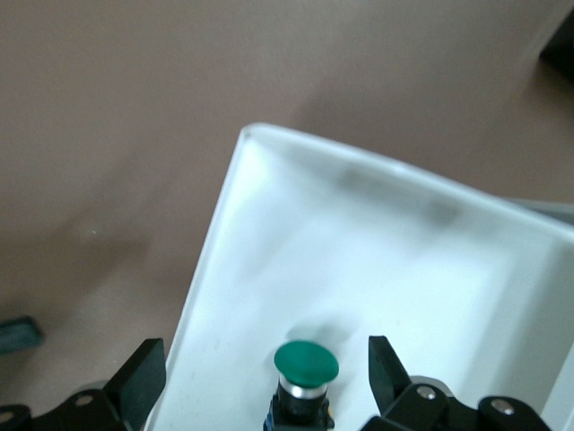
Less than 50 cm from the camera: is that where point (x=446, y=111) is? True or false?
True
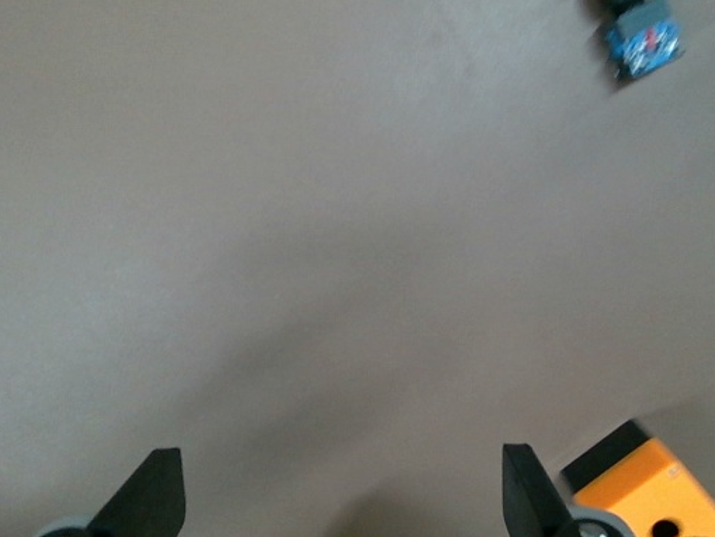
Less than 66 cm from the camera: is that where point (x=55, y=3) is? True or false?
True
